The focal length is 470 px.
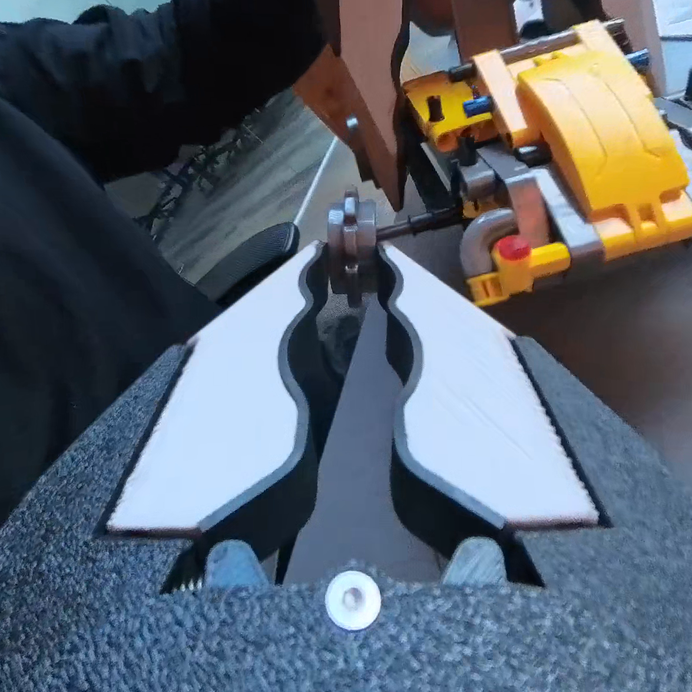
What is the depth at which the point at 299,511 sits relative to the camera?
0.077m

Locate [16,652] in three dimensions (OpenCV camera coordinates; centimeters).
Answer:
(-3.5, 3.2, 5.5)

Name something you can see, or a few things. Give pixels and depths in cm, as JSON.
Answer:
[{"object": "small grey toothed wheel", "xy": [347, 230], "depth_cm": 14.2}, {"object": "black sleeve", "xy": [110, 74], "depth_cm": 36.0}]

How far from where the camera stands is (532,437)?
0.077 metres

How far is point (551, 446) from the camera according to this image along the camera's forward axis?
7.5 centimetres

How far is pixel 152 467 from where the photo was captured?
0.073 meters

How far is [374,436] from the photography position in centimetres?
22.3

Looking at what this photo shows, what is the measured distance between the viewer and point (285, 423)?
0.262 feet

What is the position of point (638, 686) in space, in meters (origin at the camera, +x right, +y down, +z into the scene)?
(0.028, 0.032, 0.049)

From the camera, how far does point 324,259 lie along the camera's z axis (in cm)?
13.2

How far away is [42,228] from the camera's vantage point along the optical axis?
11.88 inches
